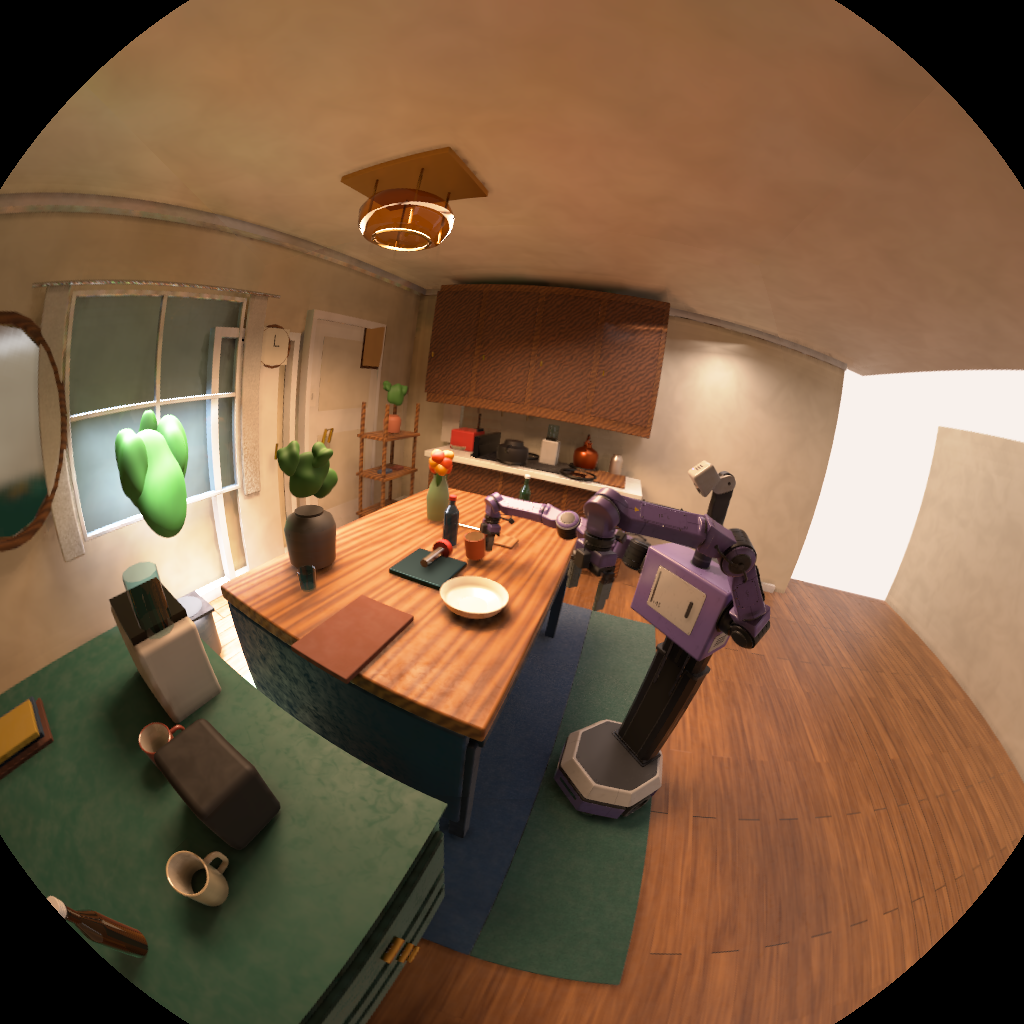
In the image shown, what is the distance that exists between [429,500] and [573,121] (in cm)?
195.1

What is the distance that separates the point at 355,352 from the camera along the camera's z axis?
3178 millimetres

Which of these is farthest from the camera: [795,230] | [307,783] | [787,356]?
[787,356]

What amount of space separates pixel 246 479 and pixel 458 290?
2.762 metres

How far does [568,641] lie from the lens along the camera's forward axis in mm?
2546

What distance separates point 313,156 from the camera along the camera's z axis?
1.007 metres

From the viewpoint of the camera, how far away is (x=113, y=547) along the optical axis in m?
1.367

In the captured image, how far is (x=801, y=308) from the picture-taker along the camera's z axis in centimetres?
196.7

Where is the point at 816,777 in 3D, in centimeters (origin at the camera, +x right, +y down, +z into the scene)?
(187.4, 163.4, 124.3)

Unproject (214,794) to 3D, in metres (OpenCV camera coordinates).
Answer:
(-0.454, 0.432, 0.300)

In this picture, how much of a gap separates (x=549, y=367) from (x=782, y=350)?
8.696 ft

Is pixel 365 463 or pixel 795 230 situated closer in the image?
pixel 795 230

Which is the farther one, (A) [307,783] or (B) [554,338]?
(B) [554,338]

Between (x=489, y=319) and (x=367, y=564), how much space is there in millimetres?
2897

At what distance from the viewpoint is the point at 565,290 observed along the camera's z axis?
3.025 metres

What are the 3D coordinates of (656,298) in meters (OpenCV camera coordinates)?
(1.457, -2.153, 3.047)

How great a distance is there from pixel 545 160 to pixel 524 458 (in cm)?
259.0

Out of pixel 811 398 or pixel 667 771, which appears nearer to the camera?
pixel 667 771

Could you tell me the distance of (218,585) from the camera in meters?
2.223

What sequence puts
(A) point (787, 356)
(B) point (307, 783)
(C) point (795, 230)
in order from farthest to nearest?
(A) point (787, 356) → (C) point (795, 230) → (B) point (307, 783)

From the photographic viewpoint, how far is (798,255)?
4.216 feet

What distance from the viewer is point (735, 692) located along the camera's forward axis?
2074 mm

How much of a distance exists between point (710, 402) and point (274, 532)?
14.741 ft
